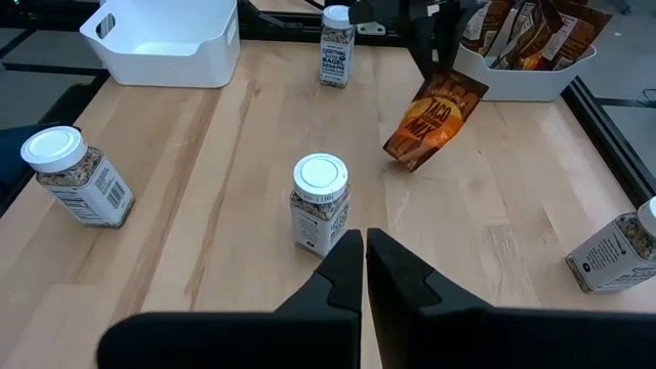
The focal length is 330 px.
Prompt: Which one's nearer, the spot at (220, 154) or the empty white tray at pixel (164, 46)? Answer in a sentence.
Response: The nearer to the camera, of the spot at (220, 154) and the empty white tray at pixel (164, 46), is the spot at (220, 154).

Prompt: Which one is closer up, the spot at (19, 226) or the spot at (583, 176)? Answer in a sentence.
Response: Of the spot at (19, 226) and the spot at (583, 176), the camera is closer to the spot at (19, 226).

Prompt: how far is it the empty white tray at pixel (164, 46) to the spot at (397, 48)
Use millimetres. Answer in a sentence.
Response: Going straight from the empty white tray at pixel (164, 46) to the spot at (397, 48) covers 409 mm.

Prompt: Is the spot at (397, 48) further back in the scene than the spot at (174, 178)? (yes/no)
Response: yes

Prompt: Does the gap between the lens and the spot at (605, 187) exceed 910 mm? (yes/no)
Response: no

Prompt: Taking depth into account, what's the distance between the spot at (268, 164) and the spot at (174, 178) (millimetres)? Answer in a sentence.
Response: The segment joining the spot at (268, 164) and the spot at (174, 178) has a length of 111 mm.

